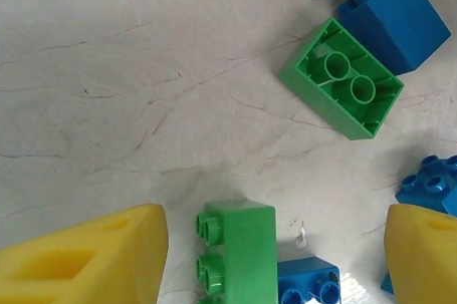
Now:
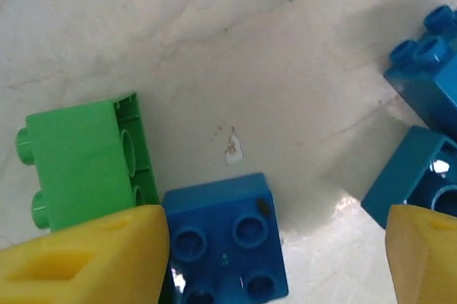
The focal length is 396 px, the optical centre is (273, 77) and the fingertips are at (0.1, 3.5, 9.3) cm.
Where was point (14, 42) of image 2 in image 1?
[171, 141]
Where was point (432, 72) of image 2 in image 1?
[437, 198]
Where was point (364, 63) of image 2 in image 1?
[384, 186]
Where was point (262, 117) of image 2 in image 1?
[321, 216]
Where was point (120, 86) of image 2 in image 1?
[235, 182]
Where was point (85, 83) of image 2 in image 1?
[212, 177]
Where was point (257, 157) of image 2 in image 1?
[316, 245]
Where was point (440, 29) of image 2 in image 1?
[433, 170]
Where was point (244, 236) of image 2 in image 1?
[326, 299]
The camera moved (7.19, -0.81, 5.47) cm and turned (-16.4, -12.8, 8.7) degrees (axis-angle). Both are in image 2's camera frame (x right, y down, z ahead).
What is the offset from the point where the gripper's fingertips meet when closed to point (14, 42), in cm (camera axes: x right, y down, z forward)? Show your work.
In image 1: (171, 141)
Lens distortion: small
Corrected for the turn = (171, 141) rotated by (16.4, 12.8, -8.7) degrees = (264, 34)
Parallax in x = 264 - 14 = 250 px
Pixels from centre = 264 - 273 = -9 px
Depth = (focal length * move right - pixels from centre * move ahead) / parallax = (396 * 7.19 - (-9) * 5.47) / 250 = (2847.24 - (-49.23)) / 250 = 2896.47 / 250 = 11.6 cm
Right of the camera = (x - centre x) * depth / focal length = (14 - 273) * 11.6 / 396 = -7.6 cm
Down from the camera = (y - centre y) * depth / focal length = (42 - 77) * 11.6 / 396 = -1.0 cm
Offset = (right, down, depth) - fingertips = (-7.6, -1.0, 11.6) - (0.1, 3.5, 9.3) = (-7.7, -4.5, 2.3) cm
Would closing now pinch that exact spot? no
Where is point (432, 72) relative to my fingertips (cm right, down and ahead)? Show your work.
In image 1: (437, 198)
Lens distortion: small
Corrected for the turn = (437, 198) rotated by (16.4, 12.8, -8.7) degrees = (554, 54)
Parallax in x = 554 - 432 = 122 px
Pixels from centre = 554 - 273 = 281 px
Depth = (focal length * move right - pixels from centre * move ahead) / parallax = (396 * 7.19 - 281 * 5.47) / 122 = (2847.24 - 1537.07) / 122 = 1310.17 / 122 = 10.7 cm
Right of the camera = (x - centre x) * depth / focal length = (432 - 273) * 10.7 / 396 = 4.3 cm
Down from the camera = (y - centre y) * depth / focal length = (72 - 77) * 10.7 / 396 = -0.1 cm
Offset = (right, down, depth) - fingertips = (4.3, -0.1, 10.7) - (0.1, 3.5, 9.3) = (4.2, -3.6, 1.4) cm
Would closing now pinch that exact spot? no
